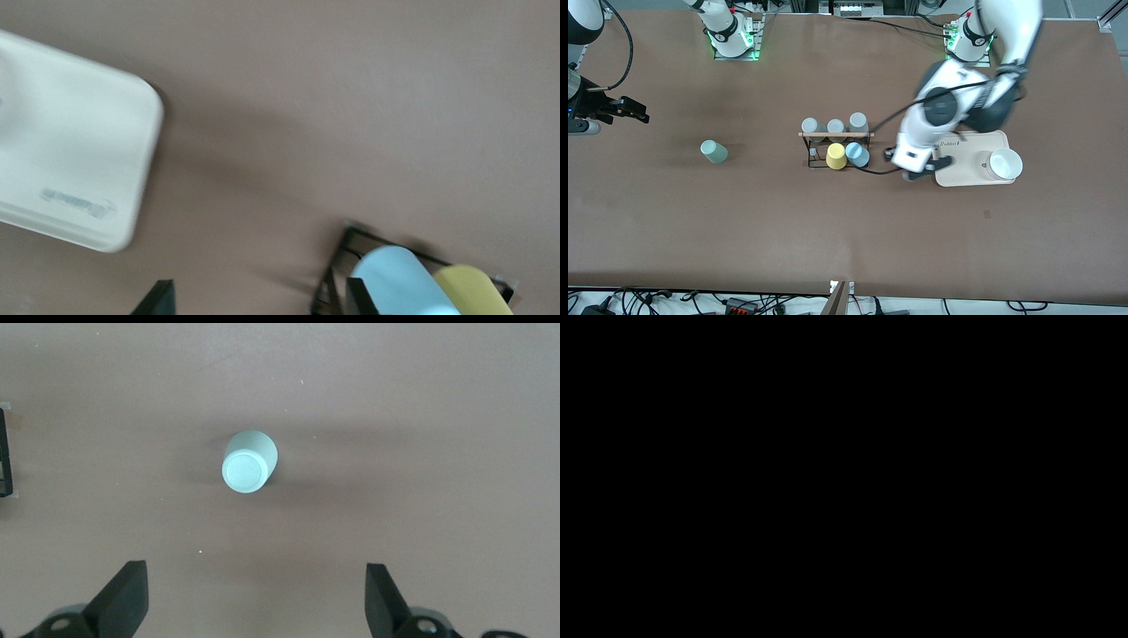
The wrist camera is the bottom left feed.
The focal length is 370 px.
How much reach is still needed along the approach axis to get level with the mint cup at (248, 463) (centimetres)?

approx. 28.7 cm

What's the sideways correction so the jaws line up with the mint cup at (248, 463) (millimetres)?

31 mm to the left

